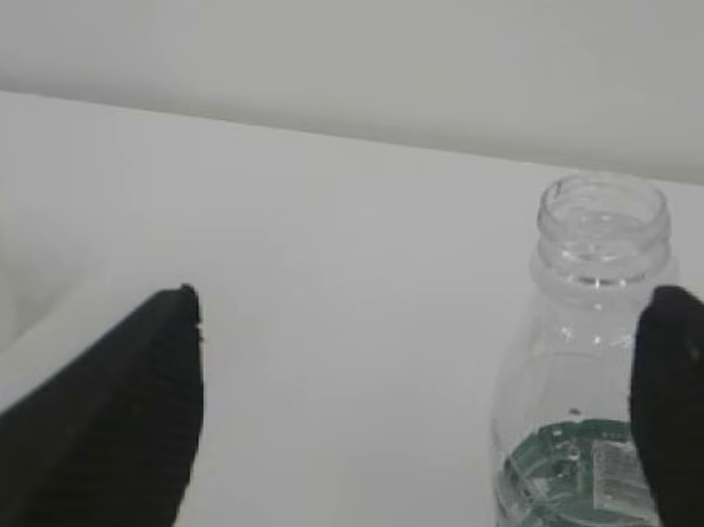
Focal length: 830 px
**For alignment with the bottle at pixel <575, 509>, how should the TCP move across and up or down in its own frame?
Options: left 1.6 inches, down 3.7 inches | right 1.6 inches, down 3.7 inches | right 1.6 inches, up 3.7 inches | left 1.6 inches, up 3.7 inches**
right 1.6 inches, down 3.7 inches

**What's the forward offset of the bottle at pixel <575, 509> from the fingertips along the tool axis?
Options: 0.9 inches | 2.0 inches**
2.0 inches

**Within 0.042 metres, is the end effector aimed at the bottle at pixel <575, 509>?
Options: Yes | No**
No

